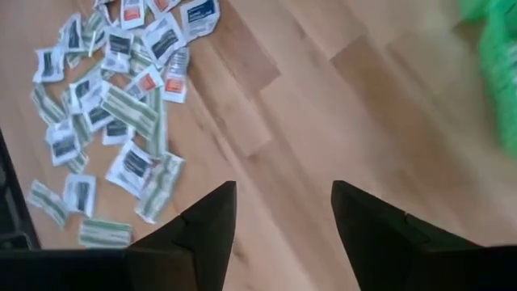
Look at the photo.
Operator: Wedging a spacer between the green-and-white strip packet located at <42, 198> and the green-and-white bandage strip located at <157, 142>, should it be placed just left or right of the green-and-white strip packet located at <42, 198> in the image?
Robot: Right
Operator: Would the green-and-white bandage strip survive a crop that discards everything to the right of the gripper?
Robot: Yes
